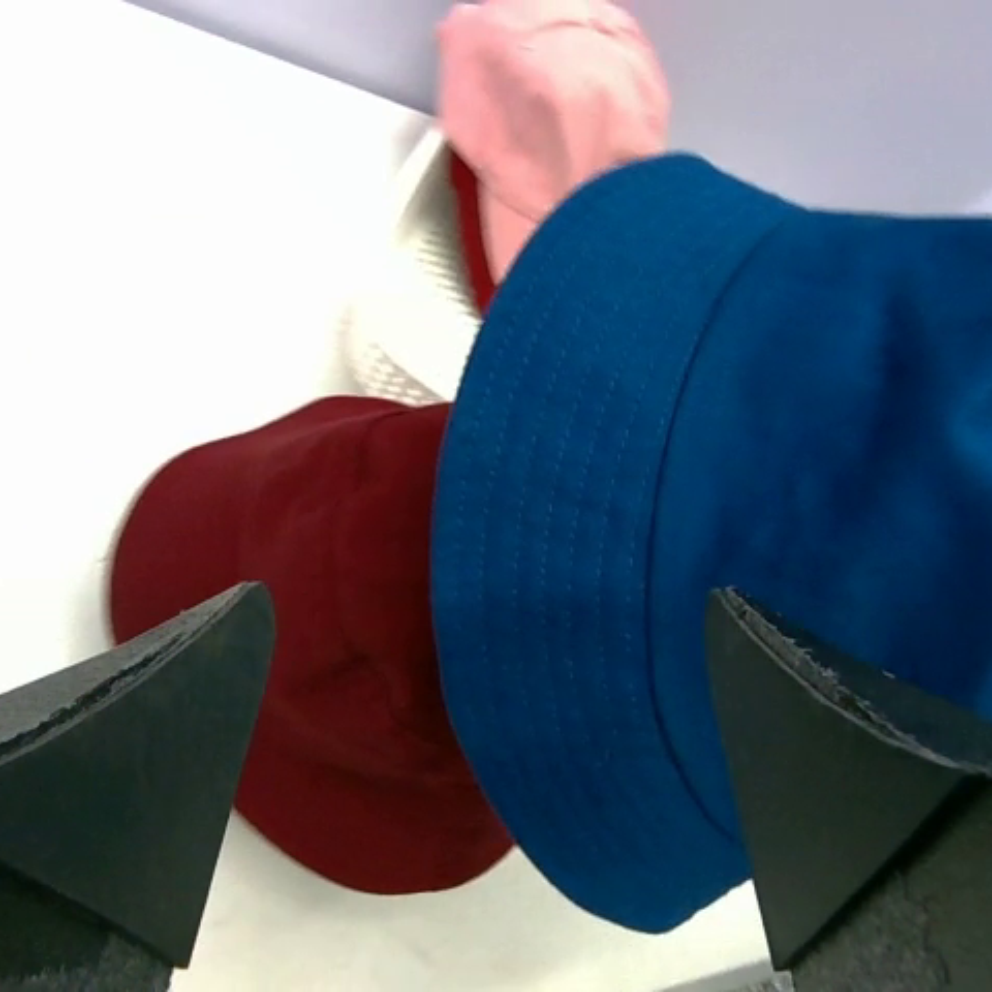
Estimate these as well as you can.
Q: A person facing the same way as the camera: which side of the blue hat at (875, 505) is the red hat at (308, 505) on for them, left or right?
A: left
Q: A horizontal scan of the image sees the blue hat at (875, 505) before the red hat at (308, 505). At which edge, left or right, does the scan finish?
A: left
